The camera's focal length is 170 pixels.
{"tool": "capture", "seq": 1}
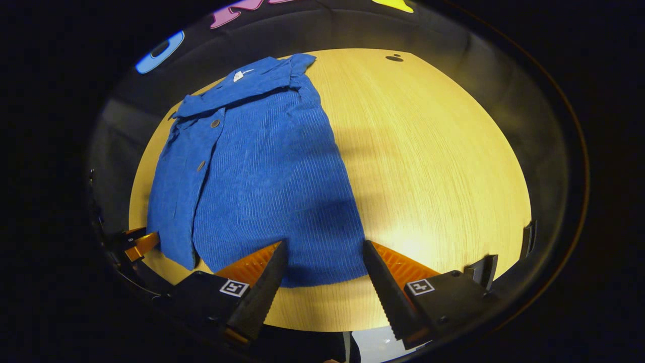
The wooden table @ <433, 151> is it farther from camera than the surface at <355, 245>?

yes

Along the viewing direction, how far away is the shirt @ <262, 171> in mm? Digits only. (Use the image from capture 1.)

184

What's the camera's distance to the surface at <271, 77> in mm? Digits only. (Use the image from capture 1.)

284

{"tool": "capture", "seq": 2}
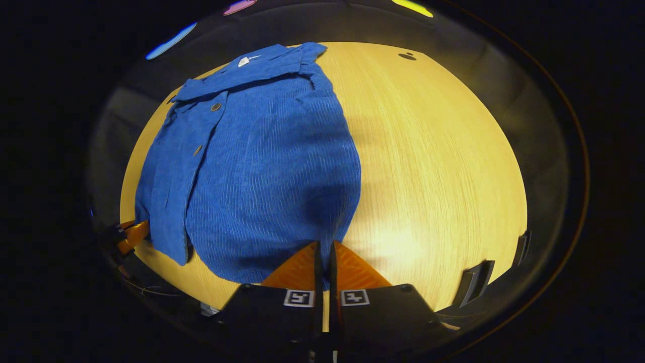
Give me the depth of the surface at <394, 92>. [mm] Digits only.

203

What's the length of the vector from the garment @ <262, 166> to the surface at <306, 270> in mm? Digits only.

121

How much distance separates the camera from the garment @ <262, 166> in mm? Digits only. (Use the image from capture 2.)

159

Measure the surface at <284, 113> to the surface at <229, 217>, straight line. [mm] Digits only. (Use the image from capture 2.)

151

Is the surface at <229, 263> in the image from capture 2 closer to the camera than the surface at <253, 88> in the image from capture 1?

yes

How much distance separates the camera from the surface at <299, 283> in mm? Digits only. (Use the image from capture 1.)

135

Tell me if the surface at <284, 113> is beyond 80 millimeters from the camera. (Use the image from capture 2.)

yes

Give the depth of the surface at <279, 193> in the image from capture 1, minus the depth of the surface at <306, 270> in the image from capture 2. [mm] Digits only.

70

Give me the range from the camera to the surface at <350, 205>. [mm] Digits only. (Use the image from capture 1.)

157

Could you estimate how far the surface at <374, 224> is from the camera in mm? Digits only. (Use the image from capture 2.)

143

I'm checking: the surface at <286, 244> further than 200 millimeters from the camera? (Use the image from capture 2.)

no

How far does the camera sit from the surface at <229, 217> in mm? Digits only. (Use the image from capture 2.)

143

